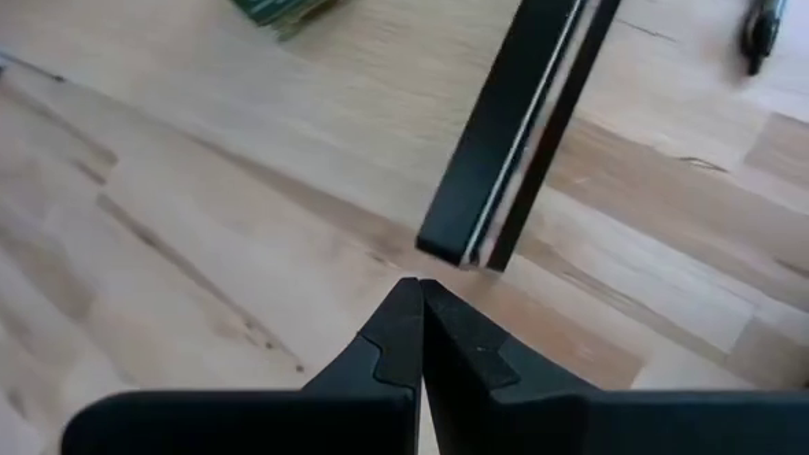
Question: How far ahead of the fingertips is the pen, measured along the gripper's pointing direction? Roughly is fine. Reply in plain English.
Answer: That'd be 0.16 m.

Question: Operator question: is the pen to the gripper's left in this view? (Y/N)
Answer: N.

